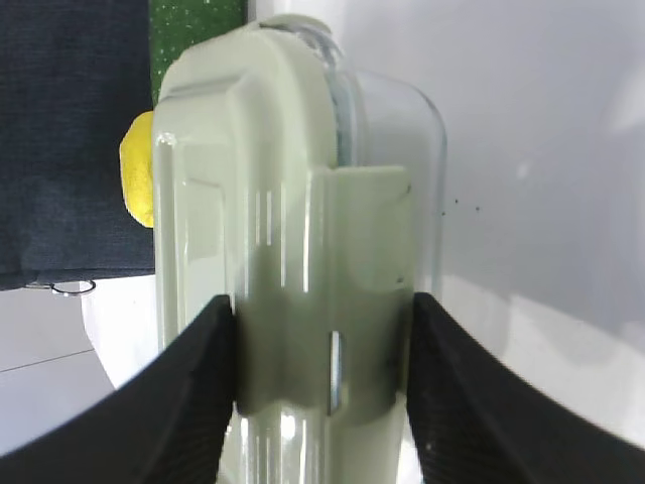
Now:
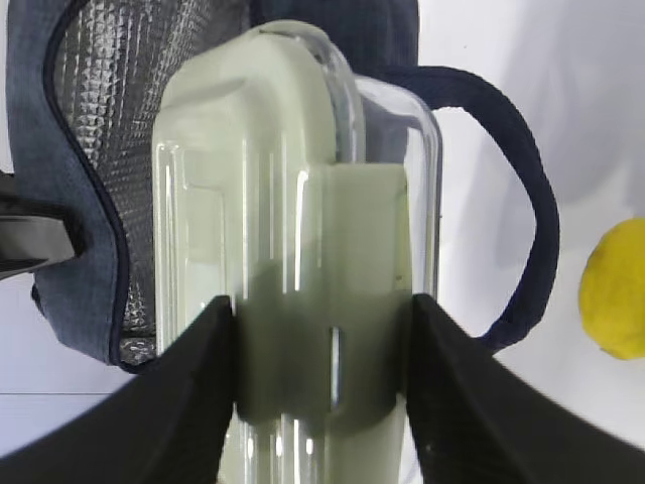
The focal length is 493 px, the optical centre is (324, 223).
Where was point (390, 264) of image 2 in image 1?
moved
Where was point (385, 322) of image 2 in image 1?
on the gripper
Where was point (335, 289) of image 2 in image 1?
moved
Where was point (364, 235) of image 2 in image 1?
moved
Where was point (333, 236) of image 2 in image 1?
moved
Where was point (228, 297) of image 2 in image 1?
on the gripper
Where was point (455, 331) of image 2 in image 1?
on the gripper
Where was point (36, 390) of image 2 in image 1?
out of view
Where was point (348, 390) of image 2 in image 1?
moved
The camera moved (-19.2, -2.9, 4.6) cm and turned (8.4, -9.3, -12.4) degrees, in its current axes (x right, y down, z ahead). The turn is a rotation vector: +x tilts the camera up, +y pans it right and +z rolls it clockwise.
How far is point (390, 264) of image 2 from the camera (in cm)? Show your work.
Same point in image 1: it moved, so can't triangulate
Depth ≈ 9.4 cm
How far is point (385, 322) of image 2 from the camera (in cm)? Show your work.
Same point in image 1: it moves with the camera, so can't triangulate
Depth ≈ 9.6 cm
